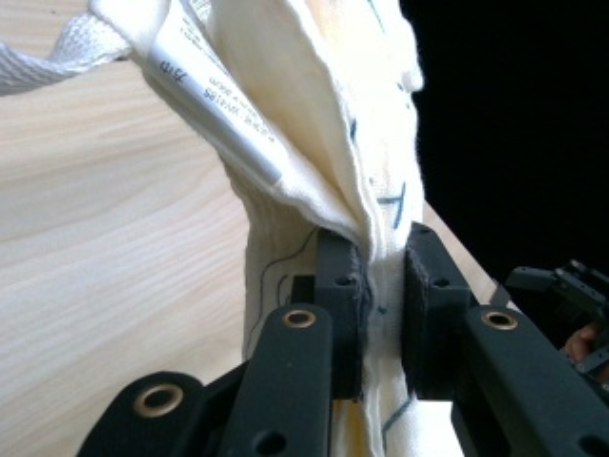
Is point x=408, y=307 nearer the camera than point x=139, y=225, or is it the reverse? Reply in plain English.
It's point x=408, y=307.
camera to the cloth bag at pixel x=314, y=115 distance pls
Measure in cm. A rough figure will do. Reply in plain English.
9 cm.
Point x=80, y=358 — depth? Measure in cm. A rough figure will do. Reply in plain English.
Roughly 23 cm.
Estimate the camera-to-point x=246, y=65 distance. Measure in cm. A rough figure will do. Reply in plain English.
It's roughly 9 cm from the lens.
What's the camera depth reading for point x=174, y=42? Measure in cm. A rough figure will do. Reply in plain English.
It's 8 cm away.
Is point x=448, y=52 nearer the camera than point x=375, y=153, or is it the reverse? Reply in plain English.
Point x=375, y=153.
